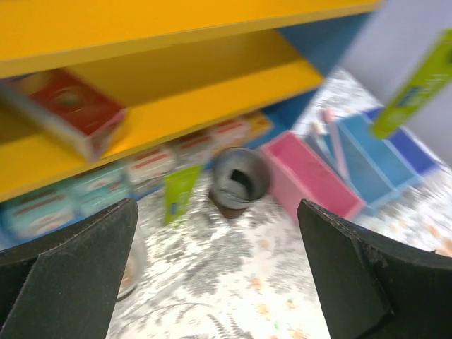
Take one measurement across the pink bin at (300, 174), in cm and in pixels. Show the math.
Actual size ≈ 9.9 cm
Edges: (283, 206), (325, 164)
Size in the image = √((325 − 283)² + (206 − 164)²) = 59 px
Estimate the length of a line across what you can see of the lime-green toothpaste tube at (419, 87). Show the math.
Actual size ≈ 3.0 cm
Edges: (409, 79), (432, 96)
Size in the image = √((432 − 409)² + (96 − 79)²) = 29 px
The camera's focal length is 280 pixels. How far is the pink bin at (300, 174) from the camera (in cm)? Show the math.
Depth = focal length × actual size ÷ size in the image = 280 × 9.9 ÷ 59 = 47.0 cm
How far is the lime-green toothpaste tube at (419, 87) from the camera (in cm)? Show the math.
Depth = focal length × actual size ÷ size in the image = 280 × 3.0 ÷ 29 = 29.0 cm
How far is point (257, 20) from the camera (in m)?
0.25
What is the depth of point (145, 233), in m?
0.40
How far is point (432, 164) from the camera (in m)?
0.53
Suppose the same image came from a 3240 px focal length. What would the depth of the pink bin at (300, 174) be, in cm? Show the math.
Depth = focal length × actual size ÷ size in the image = 3240 × 9.9 ÷ 59 = 543.7 cm
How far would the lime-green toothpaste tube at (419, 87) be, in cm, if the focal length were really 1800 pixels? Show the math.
Depth = focal length × actual size ÷ size in the image = 1800 × 3.0 ÷ 29 = 186.2 cm
